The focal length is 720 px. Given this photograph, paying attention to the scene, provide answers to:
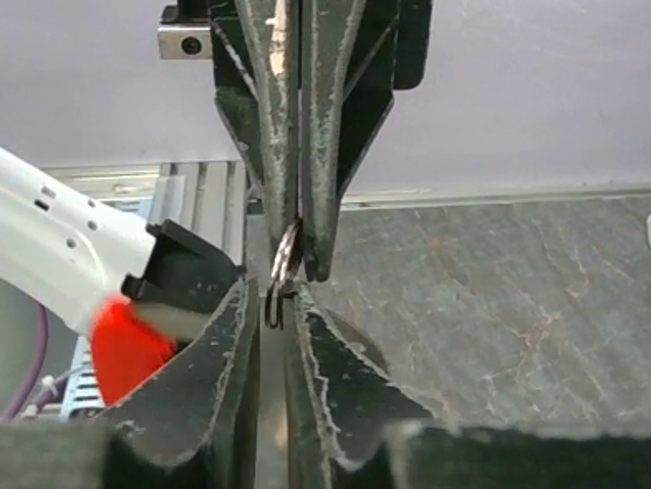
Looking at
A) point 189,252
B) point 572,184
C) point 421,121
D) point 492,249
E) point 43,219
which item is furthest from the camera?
point 572,184

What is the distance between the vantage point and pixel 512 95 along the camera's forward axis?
71.1 cm

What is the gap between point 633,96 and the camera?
722mm

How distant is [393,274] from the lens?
2.026 ft

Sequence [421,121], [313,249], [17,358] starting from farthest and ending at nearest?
[421,121] > [17,358] > [313,249]

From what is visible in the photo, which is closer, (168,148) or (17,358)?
(17,358)

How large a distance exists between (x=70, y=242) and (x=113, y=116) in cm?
35.0

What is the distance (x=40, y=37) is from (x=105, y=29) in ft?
0.201

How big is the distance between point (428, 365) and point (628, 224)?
0.843 ft

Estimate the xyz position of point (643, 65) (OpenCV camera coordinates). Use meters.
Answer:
(0.304, -0.172, 0.699)

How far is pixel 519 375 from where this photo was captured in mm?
538

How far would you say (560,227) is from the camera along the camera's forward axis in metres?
0.662

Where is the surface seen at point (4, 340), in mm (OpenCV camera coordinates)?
(-255, 76, 554)

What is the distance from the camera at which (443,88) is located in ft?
2.301

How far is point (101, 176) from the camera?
2.368 ft

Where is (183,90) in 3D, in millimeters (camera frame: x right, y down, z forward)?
(-139, -150, 685)

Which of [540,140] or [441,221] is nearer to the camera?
[441,221]

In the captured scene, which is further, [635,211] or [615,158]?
[615,158]

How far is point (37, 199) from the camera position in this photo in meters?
0.376

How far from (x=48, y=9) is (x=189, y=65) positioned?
0.135 meters

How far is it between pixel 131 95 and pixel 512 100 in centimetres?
37.4

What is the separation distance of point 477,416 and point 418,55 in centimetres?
36.1

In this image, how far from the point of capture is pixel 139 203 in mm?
687
